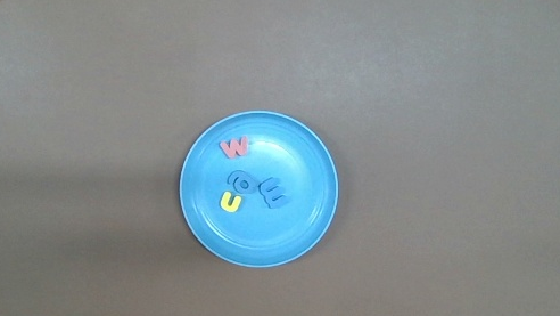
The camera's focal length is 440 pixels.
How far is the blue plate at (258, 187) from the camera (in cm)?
54.9
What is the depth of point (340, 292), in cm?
59.1
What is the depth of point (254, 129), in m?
0.559
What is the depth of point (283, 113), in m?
0.559
